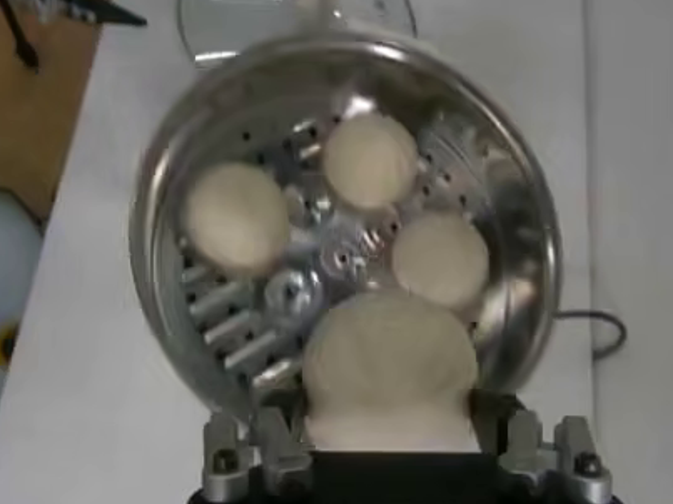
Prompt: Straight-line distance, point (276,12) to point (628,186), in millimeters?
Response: A straight line from point (276,12) to point (628,186) would be 457 mm long.

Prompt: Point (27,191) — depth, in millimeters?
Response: The camera sees point (27,191) at a depth of 1294 mm.

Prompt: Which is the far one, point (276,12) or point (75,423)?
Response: Comparing point (75,423) and point (276,12), the more distant object is point (276,12).

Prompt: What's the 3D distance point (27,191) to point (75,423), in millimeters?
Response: Measured in 3D, the distance from point (27,191) to point (75,423) is 977 mm.

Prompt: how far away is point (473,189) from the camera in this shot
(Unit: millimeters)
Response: From the viewpoint of this photo, point (473,189) is 435 mm away.

